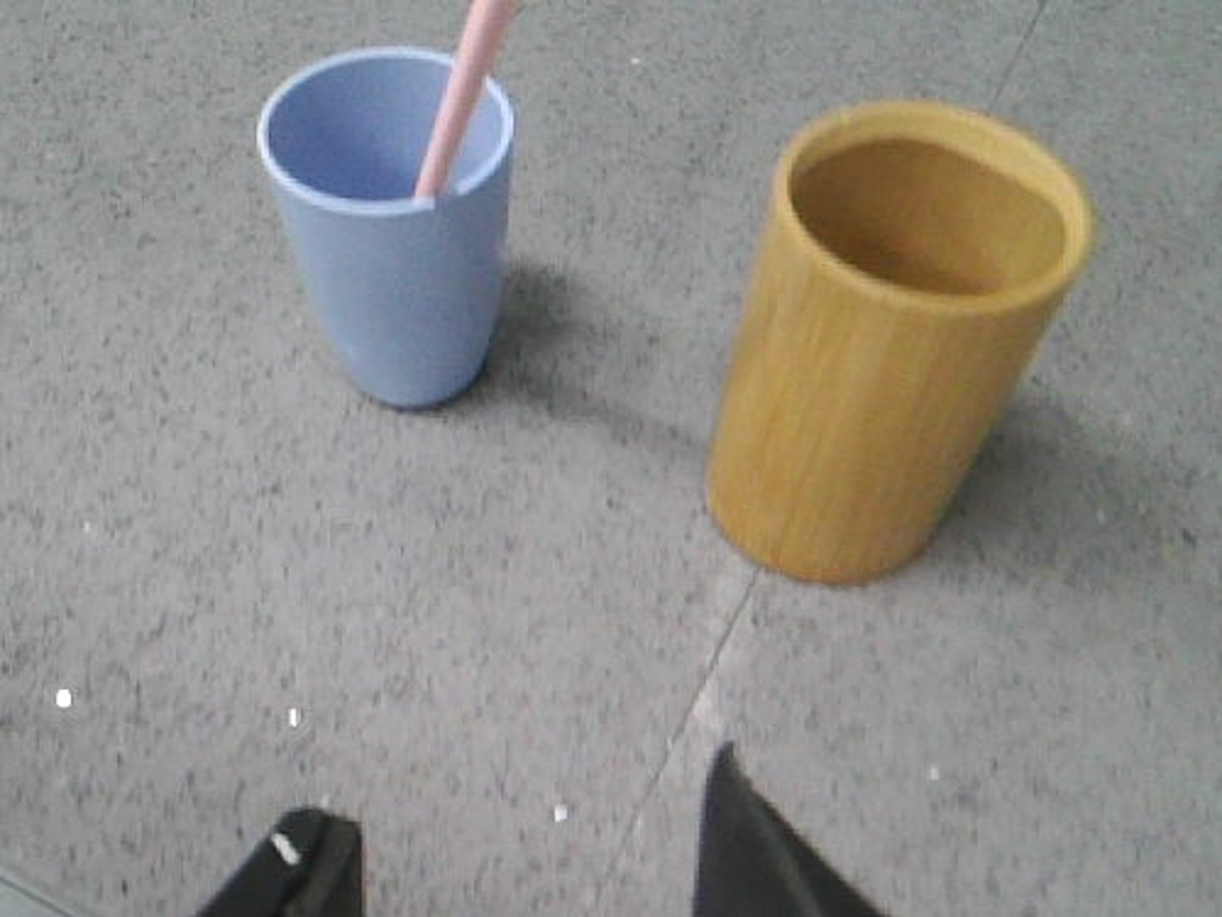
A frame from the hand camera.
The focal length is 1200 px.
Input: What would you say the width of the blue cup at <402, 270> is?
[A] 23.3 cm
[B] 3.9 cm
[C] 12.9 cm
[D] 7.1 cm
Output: [D]
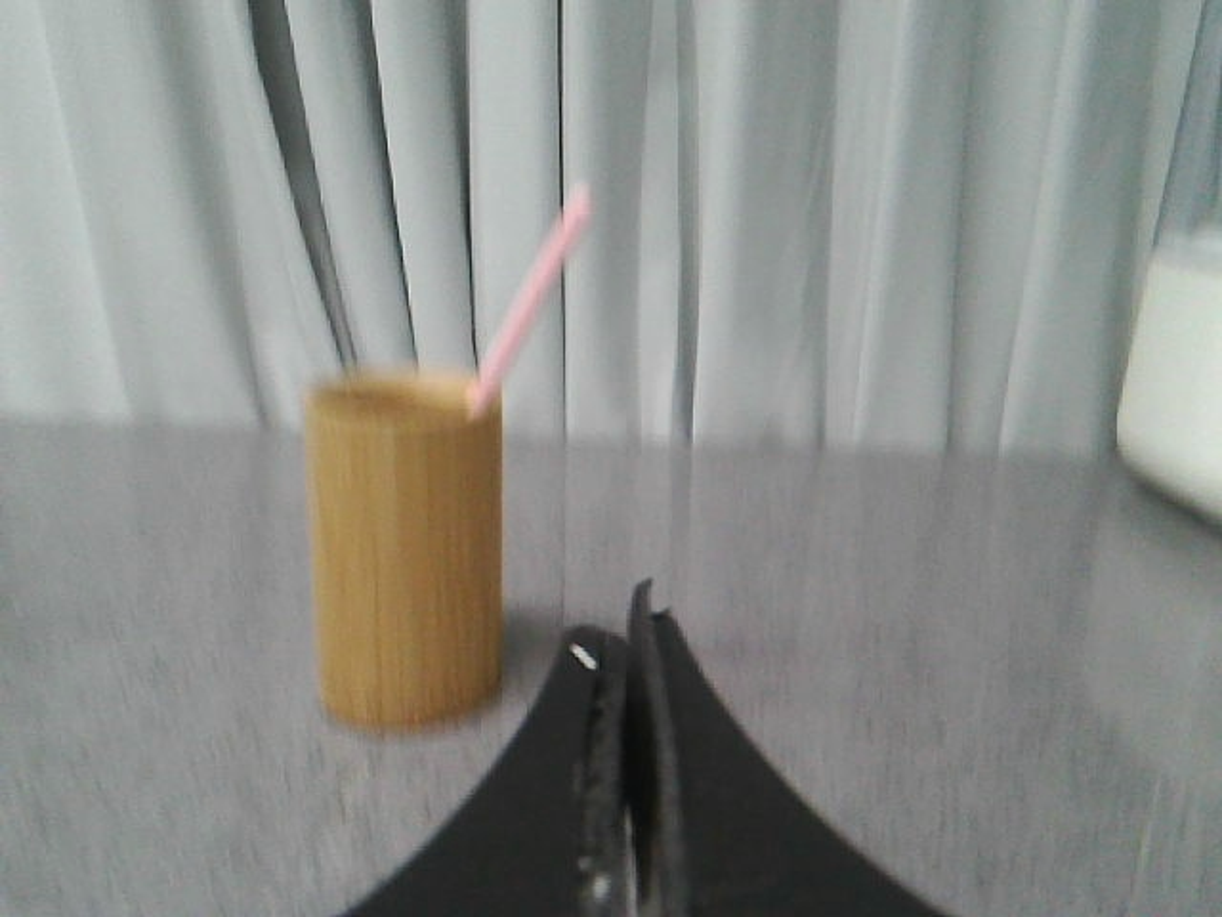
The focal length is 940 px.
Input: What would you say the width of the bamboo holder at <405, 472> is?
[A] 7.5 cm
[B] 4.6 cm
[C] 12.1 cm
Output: [A]
